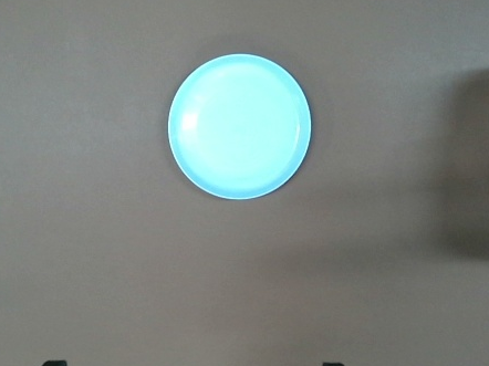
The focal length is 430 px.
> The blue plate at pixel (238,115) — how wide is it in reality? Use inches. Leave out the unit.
7.3
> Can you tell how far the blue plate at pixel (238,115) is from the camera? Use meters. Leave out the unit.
0.571
